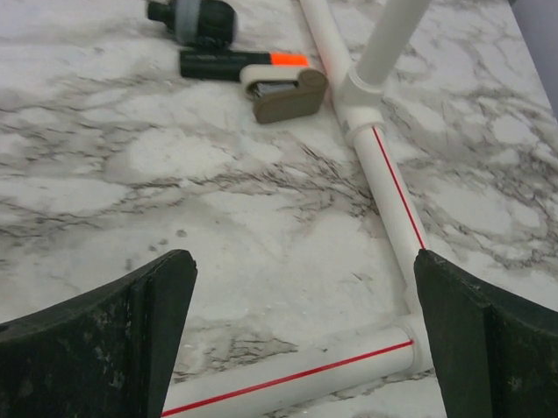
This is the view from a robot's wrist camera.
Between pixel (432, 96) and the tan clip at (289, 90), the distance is 16.5 centimeters.
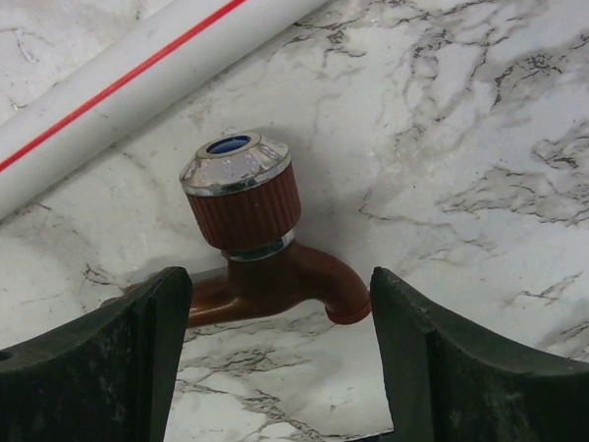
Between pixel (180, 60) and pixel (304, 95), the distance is 4.7 centimeters.
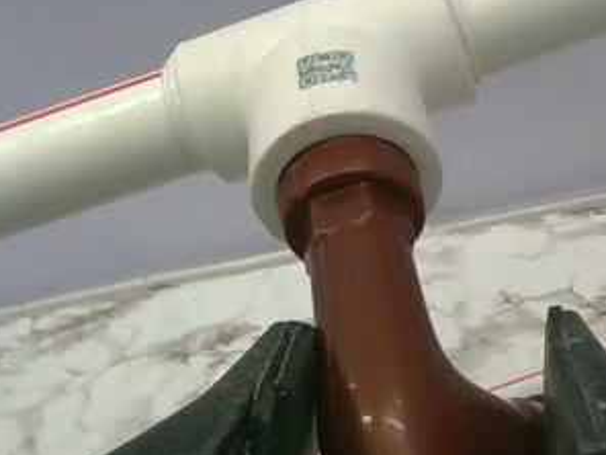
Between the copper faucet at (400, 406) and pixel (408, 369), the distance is 0.7 centimeters.
